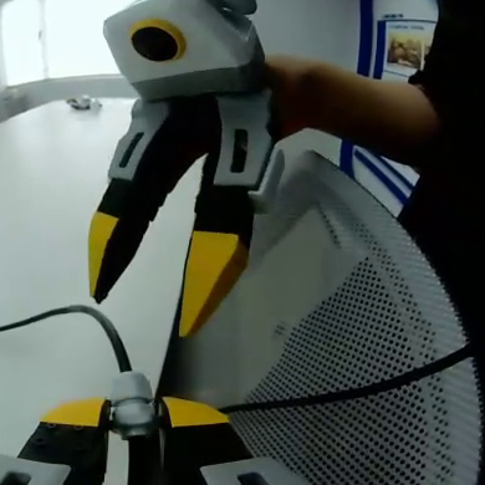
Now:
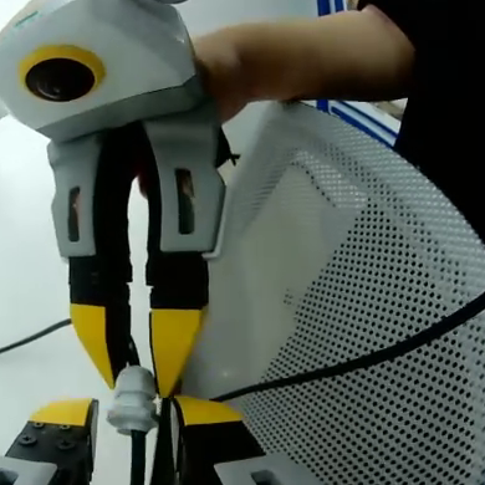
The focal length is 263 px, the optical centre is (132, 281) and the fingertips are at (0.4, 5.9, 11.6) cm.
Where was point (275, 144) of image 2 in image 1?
[296, 192]
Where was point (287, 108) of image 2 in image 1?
[316, 164]
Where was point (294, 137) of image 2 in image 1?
[314, 188]
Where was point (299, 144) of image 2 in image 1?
[317, 196]
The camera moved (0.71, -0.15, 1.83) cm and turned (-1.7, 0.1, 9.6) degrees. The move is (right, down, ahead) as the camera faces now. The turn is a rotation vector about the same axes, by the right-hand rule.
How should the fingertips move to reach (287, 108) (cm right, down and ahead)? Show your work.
Match in image 1: (316, 164)
Lens distortion: large, but it has little effect on this depth
Without the rotation = (316, 164) rotated by (1.7, -0.1, -9.6) degrees = (295, 125)
Shift in y = 125 − 108 = 17 px
Pixels from centre = 125 − 281 = -156 px
Depth = (focal length × move down − pixels from centre × move ahead) / shift = (263 × (-0.15) − (-156) × 1.83) / 17 = (-39.45 − (-285.48)) / 17 = 246.03 / 17 = 14.5 cm
Right of the camera ≈ 12.1 cm
Down from the camera ≈ -13.5 cm
From the fingertips = (right, down, depth) − fingertips = (12.1, -13.5, 14.5) − (0.4, 5.9, 11.6) = (11.7, -19.4, 2.9) cm
Would the fingertips close on that exact spot? no
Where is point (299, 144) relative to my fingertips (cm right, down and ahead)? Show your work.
Match in image 1: (317, 196)
Lens distortion: large, but it has little effect on this depth
Without the rotation = (317, 196) rotated by (1.7, -0.1, -9.6) degrees = (301, 157)
Shift in y = 157 − 144 = 13 px
Pixels from centre = 157 − 281 = -124 px
Depth = (focal length × move down − pixels from centre × move ahead) / shift = (263 × (-0.15) − (-124) × 1.83) / 13 = (-39.45 − (-226.92)) / 13 = 187.47 / 13 = 14.4 cm
Right of the camera ≈ 12.1 cm
Down from the camera ≈ -9.9 cm
From the fingertips = (right, down, depth) − fingertips = (12.1, -9.9, 14.4) − (0.4, 5.9, 11.6) = (11.7, -15.8, 2.8) cm
Would the fingertips close on that exact spot? no
